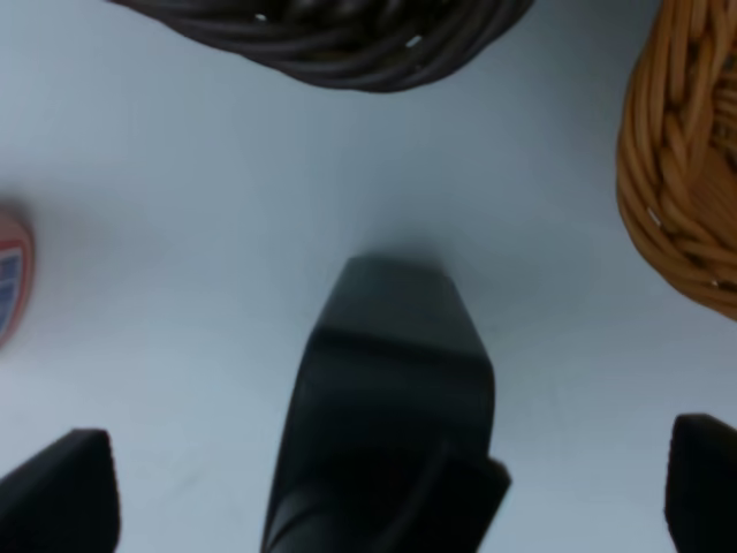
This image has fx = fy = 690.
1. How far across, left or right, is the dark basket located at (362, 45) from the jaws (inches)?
left 0.2 in
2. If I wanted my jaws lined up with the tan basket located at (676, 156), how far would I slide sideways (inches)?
right 2.5 in
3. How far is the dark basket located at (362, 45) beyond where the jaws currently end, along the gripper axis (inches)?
roughly 2.1 in
